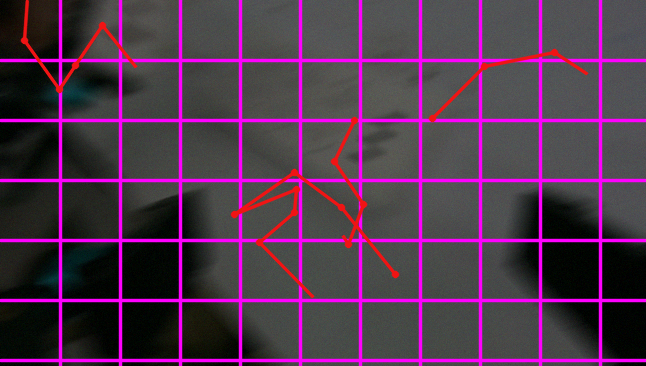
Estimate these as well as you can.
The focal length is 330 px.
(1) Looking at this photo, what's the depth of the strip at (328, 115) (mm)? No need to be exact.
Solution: It's about 242 mm away.
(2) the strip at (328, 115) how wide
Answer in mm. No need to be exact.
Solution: Approximately 84 mm.
